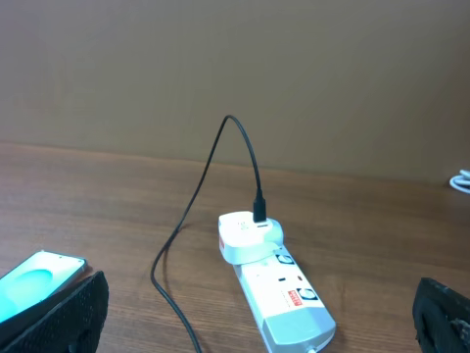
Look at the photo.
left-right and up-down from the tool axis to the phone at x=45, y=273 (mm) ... 234 to the left, 165 down
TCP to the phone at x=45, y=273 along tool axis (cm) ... 19.1
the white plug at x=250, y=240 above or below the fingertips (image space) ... above
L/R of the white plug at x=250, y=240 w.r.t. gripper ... left
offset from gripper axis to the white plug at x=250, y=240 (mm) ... 13 to the left, 133 down
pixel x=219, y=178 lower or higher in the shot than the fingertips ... higher
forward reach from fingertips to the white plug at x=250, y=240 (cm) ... 20.8
